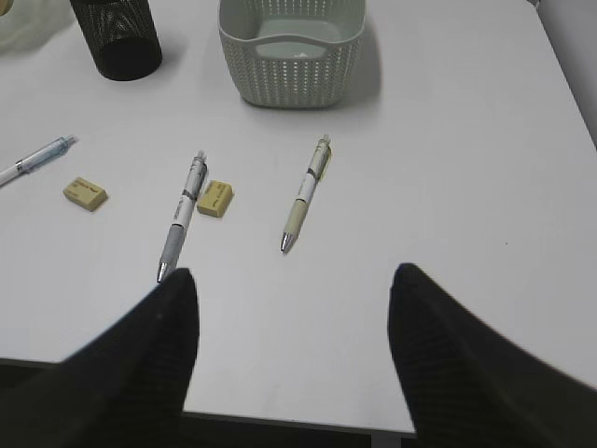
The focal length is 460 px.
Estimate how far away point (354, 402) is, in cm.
31.8
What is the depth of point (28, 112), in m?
0.495
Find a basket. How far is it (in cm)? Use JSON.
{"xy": [291, 50], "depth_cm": 46.5}
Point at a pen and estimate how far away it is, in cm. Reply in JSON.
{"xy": [322, 154], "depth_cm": 44.8}
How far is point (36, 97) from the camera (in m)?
0.509
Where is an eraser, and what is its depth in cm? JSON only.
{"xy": [81, 191], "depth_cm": 41.7}
